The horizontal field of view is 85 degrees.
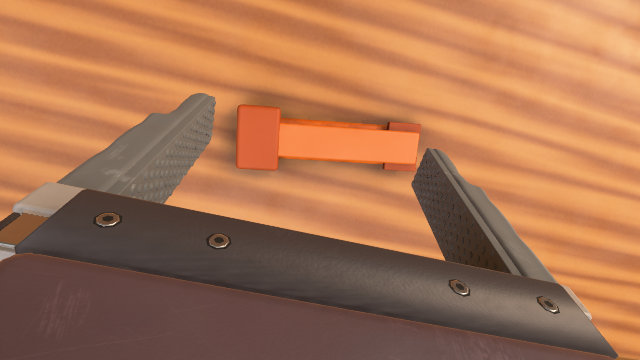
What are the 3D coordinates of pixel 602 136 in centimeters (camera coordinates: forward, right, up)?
(29.3, 23.6, 3.6)

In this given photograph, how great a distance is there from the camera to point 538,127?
0.285 m

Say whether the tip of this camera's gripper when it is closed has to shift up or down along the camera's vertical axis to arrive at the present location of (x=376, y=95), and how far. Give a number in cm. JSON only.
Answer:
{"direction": "up", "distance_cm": 4.5}

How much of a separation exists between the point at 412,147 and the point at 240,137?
12.4 cm

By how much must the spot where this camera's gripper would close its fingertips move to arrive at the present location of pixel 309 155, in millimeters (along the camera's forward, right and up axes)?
(67, -7, -2)

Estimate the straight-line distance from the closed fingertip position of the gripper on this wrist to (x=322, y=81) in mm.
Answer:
92

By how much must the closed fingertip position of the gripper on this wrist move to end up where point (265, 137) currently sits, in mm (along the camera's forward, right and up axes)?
(59, -38, 10)

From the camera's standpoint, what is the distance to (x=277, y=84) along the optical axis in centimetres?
25.6

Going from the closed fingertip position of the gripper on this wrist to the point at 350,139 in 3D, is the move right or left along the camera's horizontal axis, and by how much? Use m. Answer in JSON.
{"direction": "right", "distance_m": 0.022}

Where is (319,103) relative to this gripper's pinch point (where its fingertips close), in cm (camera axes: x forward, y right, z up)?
(7.8, 0.0, 3.8)

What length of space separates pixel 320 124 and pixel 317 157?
0.025 m

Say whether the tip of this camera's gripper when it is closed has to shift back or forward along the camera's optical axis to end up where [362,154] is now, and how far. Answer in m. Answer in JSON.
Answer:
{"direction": "forward", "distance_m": 0.071}

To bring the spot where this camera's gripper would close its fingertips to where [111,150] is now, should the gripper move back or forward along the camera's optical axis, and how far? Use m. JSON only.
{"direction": "back", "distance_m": 0.078}

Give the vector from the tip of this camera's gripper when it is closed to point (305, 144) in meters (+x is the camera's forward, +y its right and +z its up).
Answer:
(0.065, -0.010, 0.006)

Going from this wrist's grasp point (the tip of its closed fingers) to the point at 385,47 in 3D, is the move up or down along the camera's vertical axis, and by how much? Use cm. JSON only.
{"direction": "up", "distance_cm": 7.9}

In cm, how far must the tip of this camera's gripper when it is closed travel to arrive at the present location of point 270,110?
7.1

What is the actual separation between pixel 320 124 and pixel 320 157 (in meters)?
0.025

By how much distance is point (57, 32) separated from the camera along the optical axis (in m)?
0.234

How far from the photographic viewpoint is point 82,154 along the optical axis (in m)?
0.252

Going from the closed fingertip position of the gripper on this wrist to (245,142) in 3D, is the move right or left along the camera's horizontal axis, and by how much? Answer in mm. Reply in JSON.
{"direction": "left", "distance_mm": 51}
